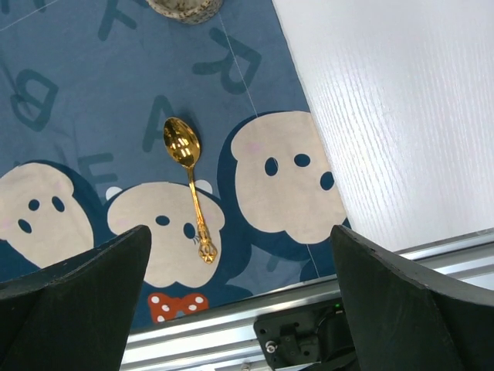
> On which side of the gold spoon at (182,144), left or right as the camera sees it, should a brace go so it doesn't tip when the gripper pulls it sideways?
right
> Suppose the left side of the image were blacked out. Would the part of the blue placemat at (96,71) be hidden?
yes
